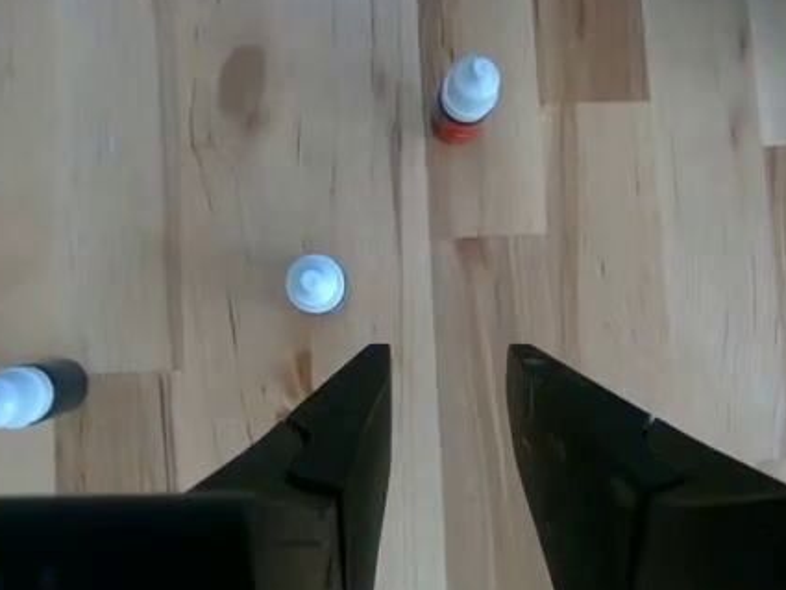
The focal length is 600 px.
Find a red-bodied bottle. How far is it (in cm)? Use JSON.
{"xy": [466, 100], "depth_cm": 18.5}
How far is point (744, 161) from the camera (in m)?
0.230
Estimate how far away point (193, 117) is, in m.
0.217
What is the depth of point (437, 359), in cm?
21.7
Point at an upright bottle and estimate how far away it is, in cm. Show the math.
Location: (319, 282)
Edge pixels: (285, 283), (346, 283)
Apparent size = 346 - 285 = 61 px
Real size ~ 1.8 cm
Distance = focal length * real size / apparent size = 600 * 1.8 / 61 = 17.7 cm
